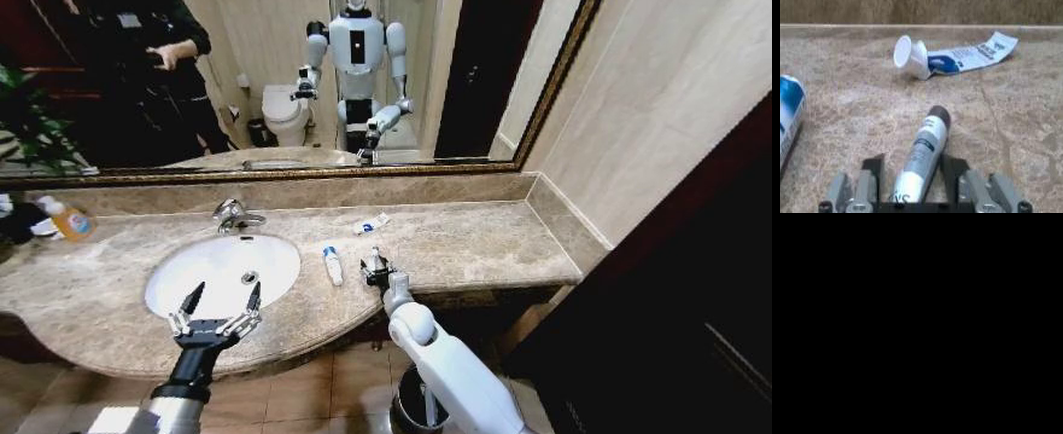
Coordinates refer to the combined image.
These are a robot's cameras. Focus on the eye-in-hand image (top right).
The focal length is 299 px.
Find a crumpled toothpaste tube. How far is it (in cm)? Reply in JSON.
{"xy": [956, 56], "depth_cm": 36.9}
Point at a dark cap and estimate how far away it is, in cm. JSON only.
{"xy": [941, 114], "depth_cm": 24.9}
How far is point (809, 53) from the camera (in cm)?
42.6
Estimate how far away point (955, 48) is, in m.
0.399
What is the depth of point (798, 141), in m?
0.267
